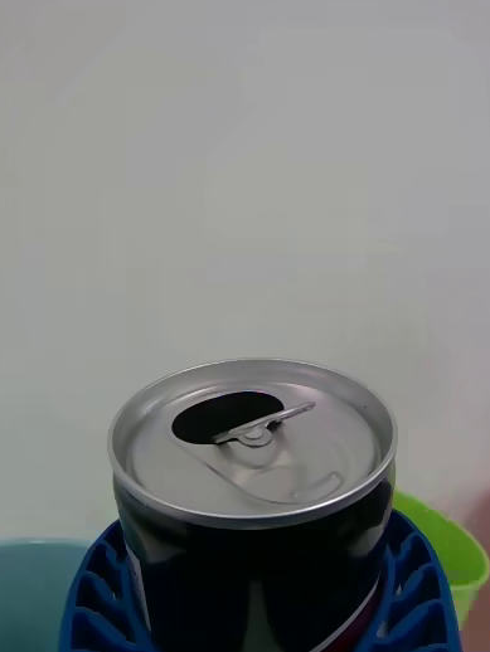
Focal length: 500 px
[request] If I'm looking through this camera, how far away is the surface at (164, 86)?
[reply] The depth is 0.366 m.
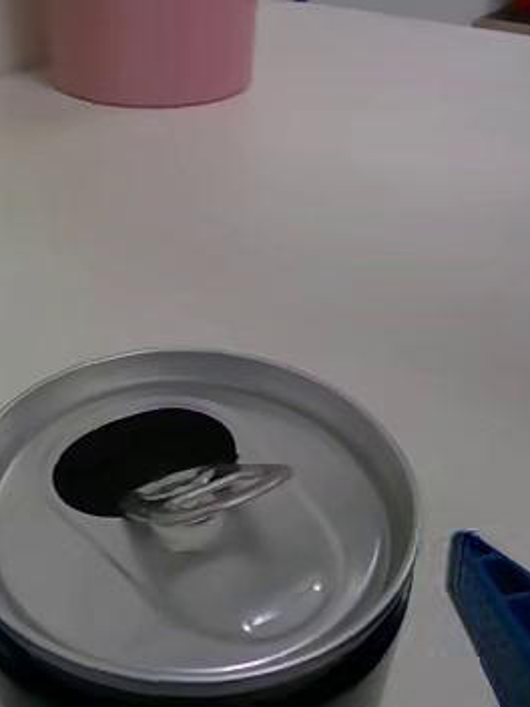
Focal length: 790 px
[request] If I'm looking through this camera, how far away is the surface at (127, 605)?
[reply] The depth is 0.079 m.
